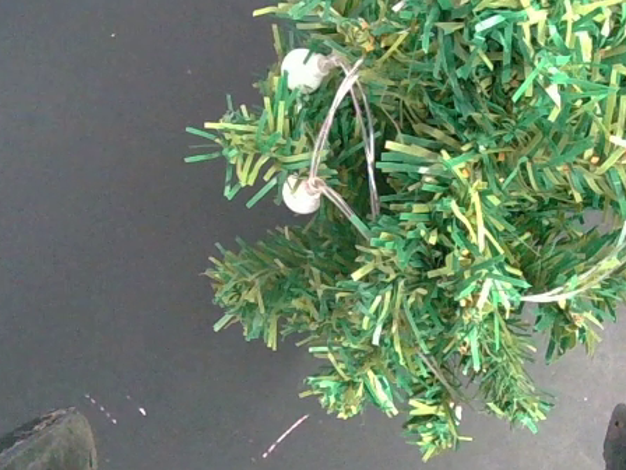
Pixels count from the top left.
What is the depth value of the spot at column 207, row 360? That's 39.4 cm.
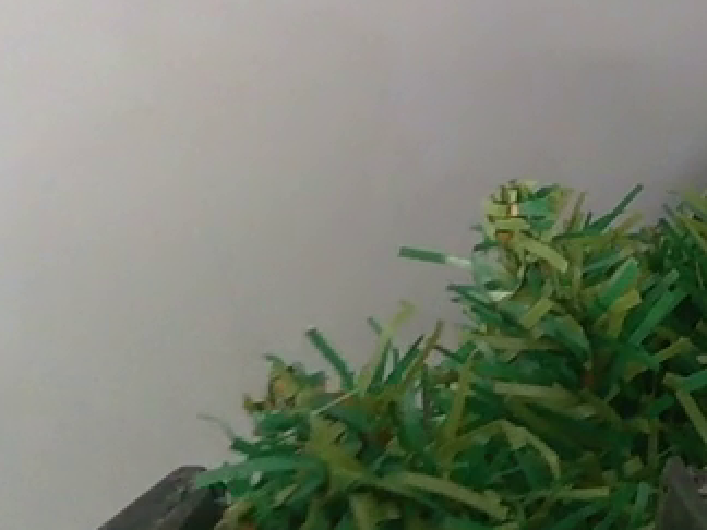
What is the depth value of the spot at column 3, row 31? That's 20.9 cm.
